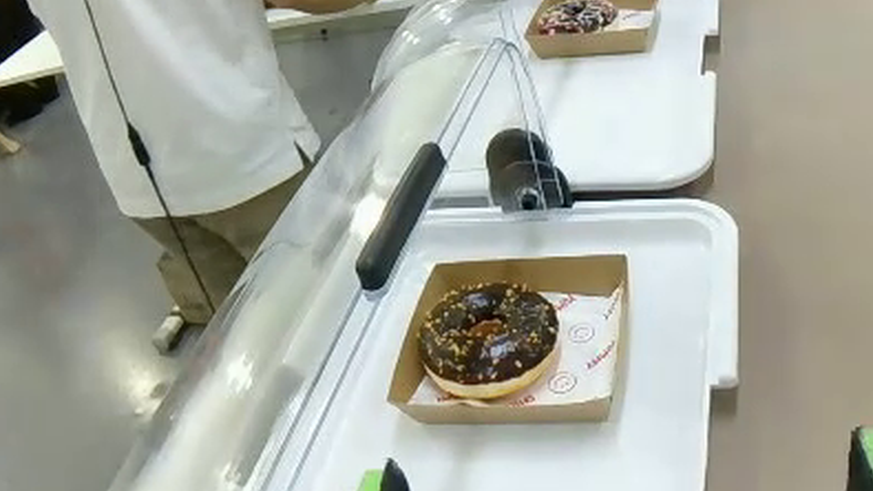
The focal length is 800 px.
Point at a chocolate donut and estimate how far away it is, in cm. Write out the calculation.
Position in the image: (487, 341)
Endpoints: (418, 341), (555, 341)
Apparent size = 555 - 418 = 137 px
True size ≈ 8.9 cm
Depth = focal length · true size / apparent size = 800 · 8.9 / 137 = 52.0 cm
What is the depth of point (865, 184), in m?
0.63
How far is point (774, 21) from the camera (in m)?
0.88
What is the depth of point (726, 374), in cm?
46.5
